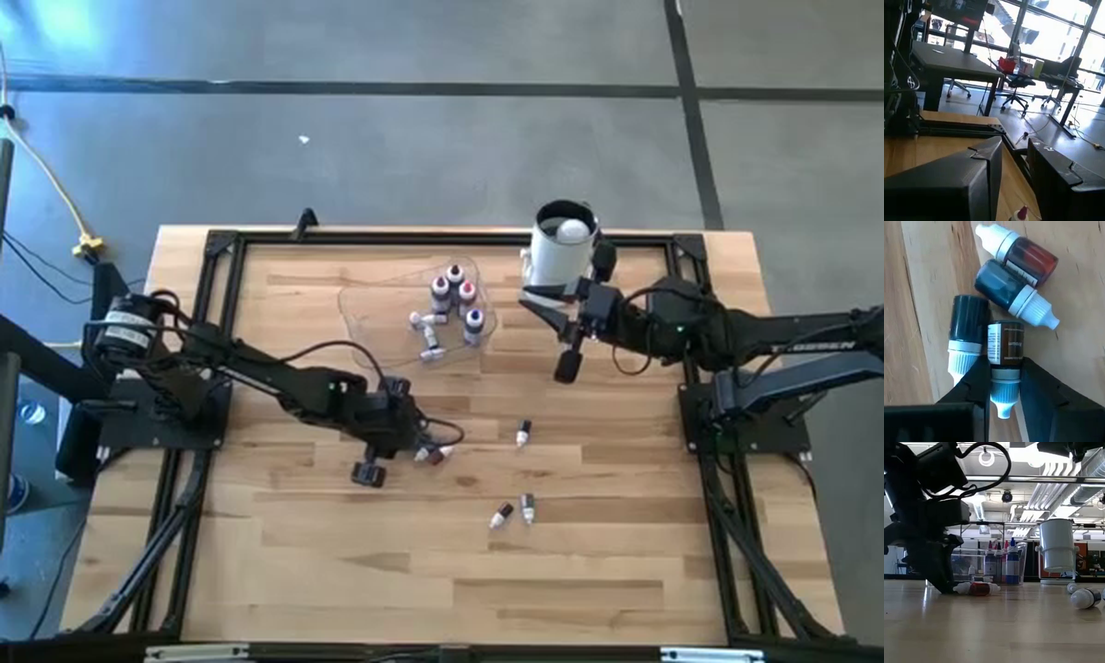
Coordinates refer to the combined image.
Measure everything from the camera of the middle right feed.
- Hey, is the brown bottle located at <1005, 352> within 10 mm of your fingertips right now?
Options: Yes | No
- No
